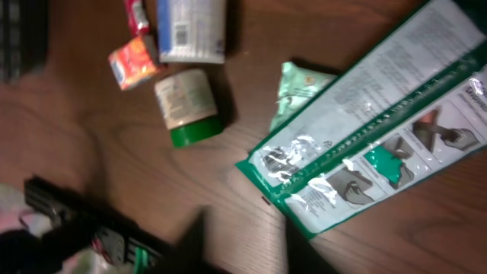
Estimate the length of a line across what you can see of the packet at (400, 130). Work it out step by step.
Physical size: about 12.8 cm
Opposite edges: (349, 70), (435, 172)
Size in the image = sqrt((435 - 349)^2 + (172 - 70)^2) = 133 px
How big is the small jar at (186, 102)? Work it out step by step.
Physical size: about 8.0 cm
Opposite edges: (177, 74), (199, 140)
Size in the image = sqrt((199 - 177)^2 + (140 - 74)^2) = 70 px
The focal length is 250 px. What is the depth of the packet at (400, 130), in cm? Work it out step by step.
Depth = focal length * physical size / size in the image = 250 * 12.8 / 133 = 24.1 cm
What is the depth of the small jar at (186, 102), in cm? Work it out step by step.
Depth = focal length * physical size / size in the image = 250 * 8.0 / 70 = 28.6 cm
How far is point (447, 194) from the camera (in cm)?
25.5
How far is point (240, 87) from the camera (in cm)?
32.0
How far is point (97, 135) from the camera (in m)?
0.443
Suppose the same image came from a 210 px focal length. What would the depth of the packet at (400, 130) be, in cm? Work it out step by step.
Depth = focal length * physical size / size in the image = 210 * 12.8 / 133 = 20.2 cm
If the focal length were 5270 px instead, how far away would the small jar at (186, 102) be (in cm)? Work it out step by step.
Depth = focal length * physical size / size in the image = 5270 * 8.0 / 70 = 602.3 cm
